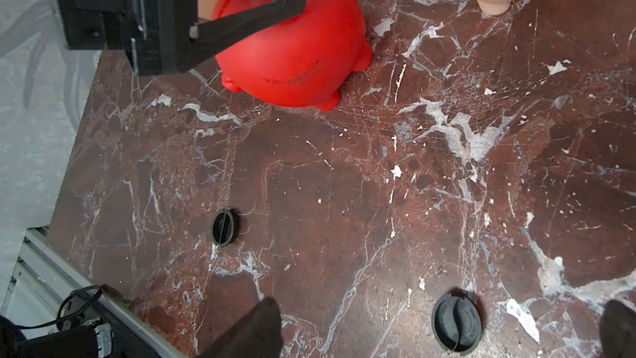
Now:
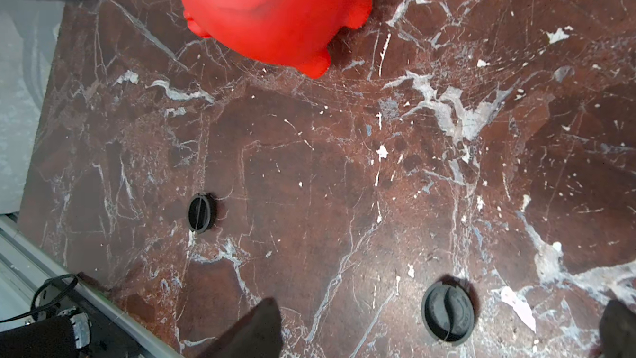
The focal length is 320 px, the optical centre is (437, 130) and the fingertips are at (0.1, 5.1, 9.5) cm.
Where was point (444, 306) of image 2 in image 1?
[453, 317]
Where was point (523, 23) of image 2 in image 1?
[526, 57]
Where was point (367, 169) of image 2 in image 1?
[382, 187]
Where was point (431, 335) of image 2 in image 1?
[440, 345]
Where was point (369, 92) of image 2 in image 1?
[385, 116]
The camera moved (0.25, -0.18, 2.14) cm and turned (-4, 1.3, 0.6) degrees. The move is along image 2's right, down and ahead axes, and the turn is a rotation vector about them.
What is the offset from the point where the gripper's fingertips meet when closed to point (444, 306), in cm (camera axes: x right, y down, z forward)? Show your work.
Same point in image 1: (453, 317)
Lens distortion: small, but non-square pixels can throw off triangulation
Depth ≈ 21.1 cm
Right of the camera ≈ 0.5 cm
Down from the camera ≈ 10.8 cm
From the fingertips = (right, down, depth) − fingertips = (0.5, 10.8, 21.1) − (0.1, 5.1, 9.5) = (0.4, 5.7, 11.6) cm
Between the fingers? no
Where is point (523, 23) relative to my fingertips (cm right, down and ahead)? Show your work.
Same point in image 1: (526, 57)
Lens distortion: small, but non-square pixels can throw off triangulation
Depth ≈ 21.1 cm
Right of the camera ≈ 5.7 cm
Down from the camera ≈ -6.5 cm
From the fingertips = (right, down, depth) − fingertips = (5.7, -6.5, 21.1) − (0.1, 5.1, 9.5) = (5.6, -11.6, 11.6) cm
Between the fingers? no
